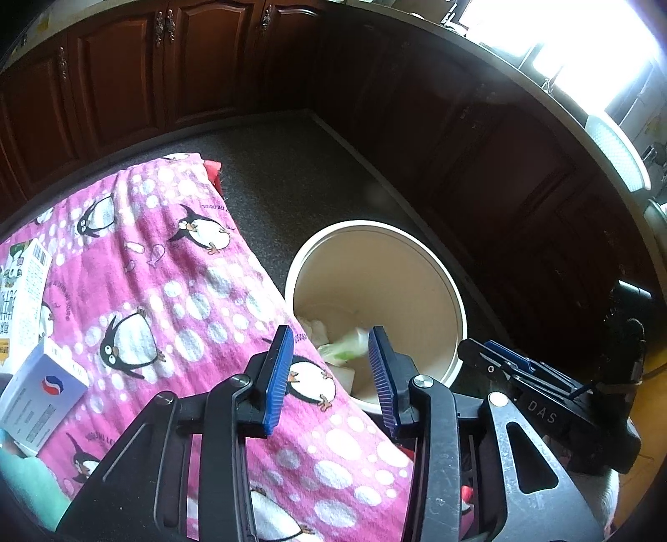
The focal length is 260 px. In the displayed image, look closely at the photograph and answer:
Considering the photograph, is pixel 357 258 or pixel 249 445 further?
pixel 357 258

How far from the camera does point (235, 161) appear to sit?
3.265 feet

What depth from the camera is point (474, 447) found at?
5.9cm

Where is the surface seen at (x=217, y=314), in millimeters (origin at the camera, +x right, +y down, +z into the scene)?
(-79, 29, 167)

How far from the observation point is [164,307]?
15.7 cm

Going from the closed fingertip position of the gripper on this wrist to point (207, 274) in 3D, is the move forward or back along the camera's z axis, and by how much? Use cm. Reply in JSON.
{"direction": "forward", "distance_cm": 4.7}

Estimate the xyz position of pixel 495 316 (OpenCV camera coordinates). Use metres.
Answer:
(0.693, 0.179, 0.909)

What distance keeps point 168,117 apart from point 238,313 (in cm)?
115.3

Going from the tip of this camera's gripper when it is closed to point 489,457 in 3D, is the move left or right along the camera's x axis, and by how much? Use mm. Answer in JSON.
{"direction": "right", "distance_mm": 45}

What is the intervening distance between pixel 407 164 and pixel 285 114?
74.0cm

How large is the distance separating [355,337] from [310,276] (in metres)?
0.190

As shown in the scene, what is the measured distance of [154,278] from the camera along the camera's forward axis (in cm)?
16.4

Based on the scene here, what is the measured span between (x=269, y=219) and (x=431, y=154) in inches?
26.19

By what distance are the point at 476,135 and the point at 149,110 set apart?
127.4 centimetres

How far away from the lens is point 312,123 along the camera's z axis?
1.297m

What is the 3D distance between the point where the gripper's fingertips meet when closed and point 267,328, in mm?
63

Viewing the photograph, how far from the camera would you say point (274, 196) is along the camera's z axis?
959 millimetres

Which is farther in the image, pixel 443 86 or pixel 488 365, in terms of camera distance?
pixel 443 86

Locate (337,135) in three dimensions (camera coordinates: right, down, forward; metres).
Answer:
(0.041, -0.725, 1.215)

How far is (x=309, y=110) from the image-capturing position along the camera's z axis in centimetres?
126.9

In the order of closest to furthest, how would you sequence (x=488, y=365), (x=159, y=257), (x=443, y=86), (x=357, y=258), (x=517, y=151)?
(x=488, y=365), (x=159, y=257), (x=357, y=258), (x=517, y=151), (x=443, y=86)

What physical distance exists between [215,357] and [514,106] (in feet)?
3.074

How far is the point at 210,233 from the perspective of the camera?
0.195 m

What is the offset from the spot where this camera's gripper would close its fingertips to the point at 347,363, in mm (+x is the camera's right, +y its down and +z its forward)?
(37, 151, 376)

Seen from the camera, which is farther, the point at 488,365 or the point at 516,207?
the point at 516,207

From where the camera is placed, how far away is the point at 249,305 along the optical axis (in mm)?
179

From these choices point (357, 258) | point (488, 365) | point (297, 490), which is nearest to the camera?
point (297, 490)
